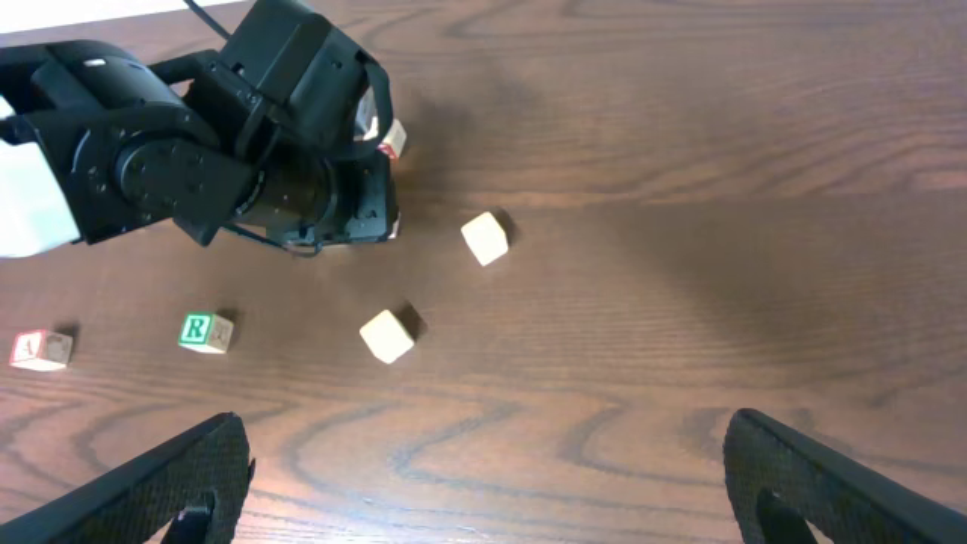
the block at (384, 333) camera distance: 40.9 cm.
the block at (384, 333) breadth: 3.4 cm.
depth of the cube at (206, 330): 43.8 cm.
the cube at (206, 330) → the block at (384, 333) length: 16.9 cm.
